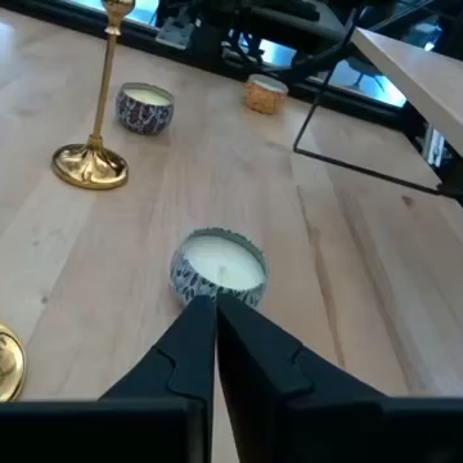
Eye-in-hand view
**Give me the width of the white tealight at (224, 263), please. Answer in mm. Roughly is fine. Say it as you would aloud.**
fifty-two millimetres

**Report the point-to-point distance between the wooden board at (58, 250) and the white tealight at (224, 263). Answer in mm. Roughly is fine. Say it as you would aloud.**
one hundred twelve millimetres

